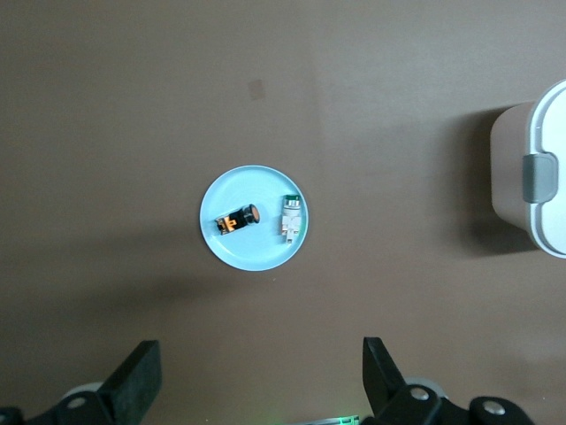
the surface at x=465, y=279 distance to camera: 0.63 m
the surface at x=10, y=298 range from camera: 0.63 m
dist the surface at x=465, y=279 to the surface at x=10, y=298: 0.84 m
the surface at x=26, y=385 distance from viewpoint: 0.66 m
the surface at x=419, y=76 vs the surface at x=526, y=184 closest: The surface at x=526, y=184
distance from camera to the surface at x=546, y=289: 0.63 m
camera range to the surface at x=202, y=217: 0.59 m
